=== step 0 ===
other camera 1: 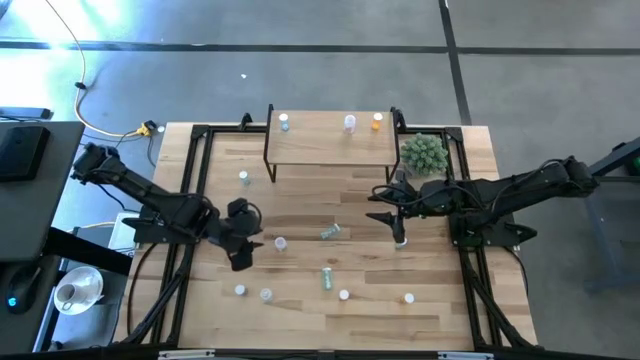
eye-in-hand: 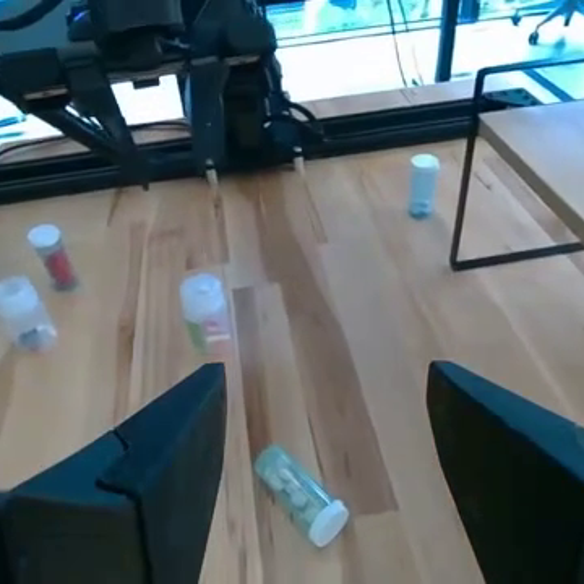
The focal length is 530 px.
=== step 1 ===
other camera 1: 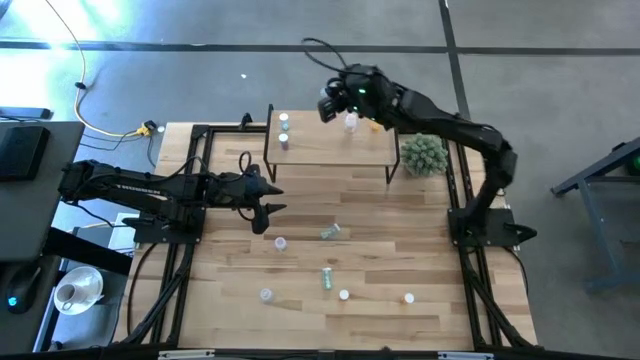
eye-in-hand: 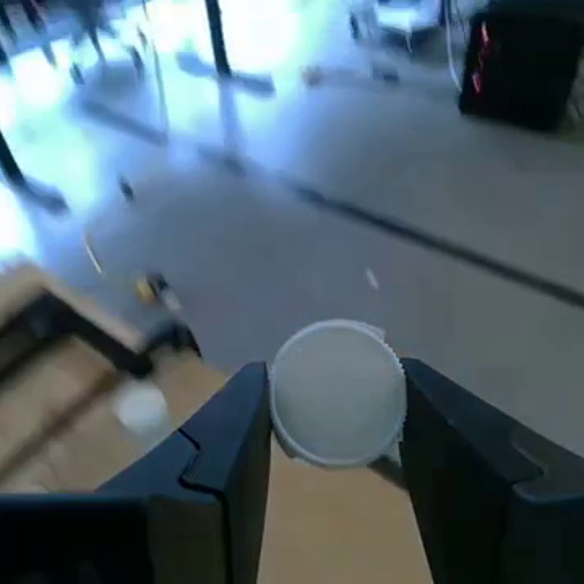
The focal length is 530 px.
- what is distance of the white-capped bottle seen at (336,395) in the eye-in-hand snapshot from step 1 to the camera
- The z-distance from the camera to the white-capped bottle seen at (336,395) in the eye-in-hand snapshot from step 1 is 90 millimetres.
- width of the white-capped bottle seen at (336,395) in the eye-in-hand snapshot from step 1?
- The real-world width of the white-capped bottle seen at (336,395) in the eye-in-hand snapshot from step 1 is close to 24 millimetres.
